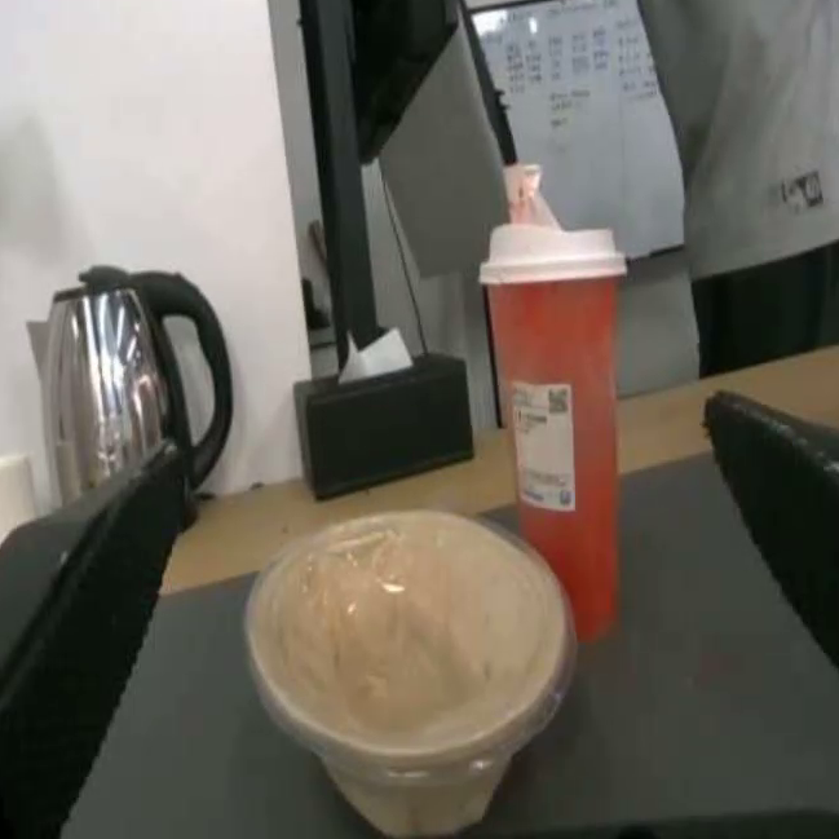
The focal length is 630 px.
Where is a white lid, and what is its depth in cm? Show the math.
Location: (525, 252)
Edges: (489, 255), (615, 248)
Apparent span = sqrt((615 - 489)^2 + (255 - 248)^2) = 126 px
True span ≈ 7.2 cm
Depth = focal length * true span / apparent span = 630 * 7.2 / 126 = 36.0 cm
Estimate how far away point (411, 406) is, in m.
0.75
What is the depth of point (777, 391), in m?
0.84
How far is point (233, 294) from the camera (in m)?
0.81
